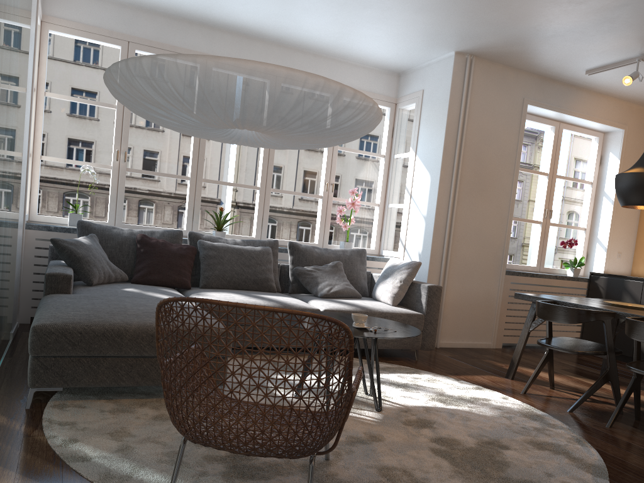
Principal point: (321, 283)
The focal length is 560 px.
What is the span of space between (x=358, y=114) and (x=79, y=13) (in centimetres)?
333

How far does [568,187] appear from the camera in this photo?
4810 cm

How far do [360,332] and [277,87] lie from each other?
50.5 inches

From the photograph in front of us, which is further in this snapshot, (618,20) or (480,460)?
(618,20)

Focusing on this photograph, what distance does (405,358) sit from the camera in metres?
4.74

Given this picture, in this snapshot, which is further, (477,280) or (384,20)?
(477,280)

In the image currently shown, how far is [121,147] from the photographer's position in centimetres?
496

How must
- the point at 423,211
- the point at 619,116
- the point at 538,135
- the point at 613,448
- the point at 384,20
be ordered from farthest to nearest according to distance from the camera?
the point at 538,135 → the point at 619,116 → the point at 423,211 → the point at 384,20 → the point at 613,448

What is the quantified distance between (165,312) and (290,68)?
1.21 meters

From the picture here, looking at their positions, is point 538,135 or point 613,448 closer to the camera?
point 613,448

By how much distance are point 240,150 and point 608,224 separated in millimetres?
51430

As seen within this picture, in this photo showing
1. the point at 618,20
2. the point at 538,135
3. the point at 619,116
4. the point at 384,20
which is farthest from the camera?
the point at 538,135

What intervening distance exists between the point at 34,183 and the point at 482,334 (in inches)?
173

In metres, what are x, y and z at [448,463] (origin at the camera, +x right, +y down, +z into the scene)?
(0.56, 0.80, 2.47)

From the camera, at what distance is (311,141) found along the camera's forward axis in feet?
9.86

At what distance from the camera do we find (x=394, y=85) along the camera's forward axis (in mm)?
6004

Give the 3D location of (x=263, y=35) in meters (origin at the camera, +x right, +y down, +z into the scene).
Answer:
(-0.56, -2.35, 5.27)

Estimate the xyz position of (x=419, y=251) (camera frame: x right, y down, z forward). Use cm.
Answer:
(96, -31, 547)

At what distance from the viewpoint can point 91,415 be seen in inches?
102

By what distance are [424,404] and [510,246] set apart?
57.5m

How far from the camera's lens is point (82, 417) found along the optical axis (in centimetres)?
256

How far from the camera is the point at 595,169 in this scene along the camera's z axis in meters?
6.39

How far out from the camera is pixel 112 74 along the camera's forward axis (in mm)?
2590
